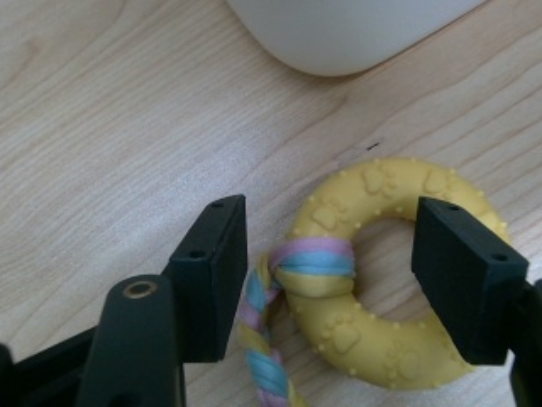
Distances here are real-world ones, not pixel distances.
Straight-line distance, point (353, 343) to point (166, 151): 98 mm.
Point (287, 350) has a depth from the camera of 126 mm.
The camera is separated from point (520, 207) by 127 mm.
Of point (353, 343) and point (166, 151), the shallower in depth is point (353, 343).
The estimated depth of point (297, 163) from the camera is 140 mm.
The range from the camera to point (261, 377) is 102 mm.
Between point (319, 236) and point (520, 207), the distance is 79 mm.
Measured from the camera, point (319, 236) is 109 mm away.
